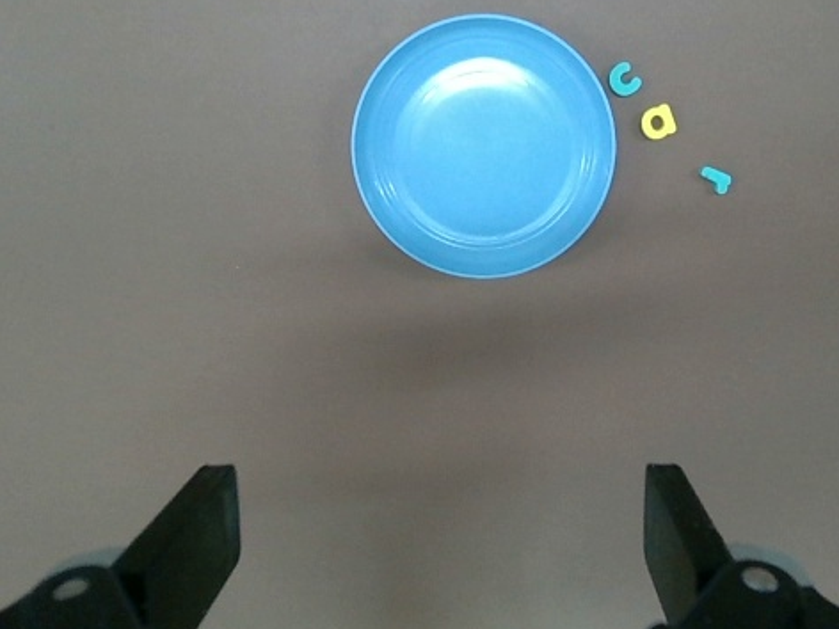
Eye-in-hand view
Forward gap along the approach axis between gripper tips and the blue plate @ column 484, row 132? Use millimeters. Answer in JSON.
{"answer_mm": 379}
